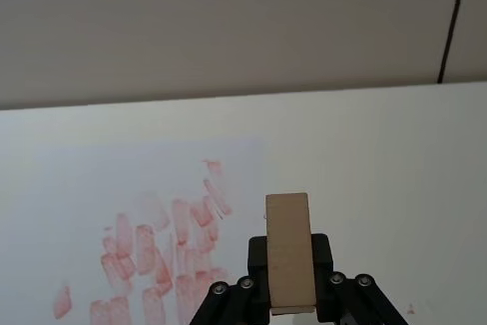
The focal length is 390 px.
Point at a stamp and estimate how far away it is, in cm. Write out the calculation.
Location: (289, 251)
Edge pixels: (286, 193), (293, 313)
Size in the image = √((293 - 286)² + (313 - 193)²) = 120 px
Physical size ≈ 4.8 cm
Depth = focal length × physical size / size in the image = 390 × 4.8 / 120 = 15.6 cm
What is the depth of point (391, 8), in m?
0.323
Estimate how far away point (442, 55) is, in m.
0.355
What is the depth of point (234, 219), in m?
0.304
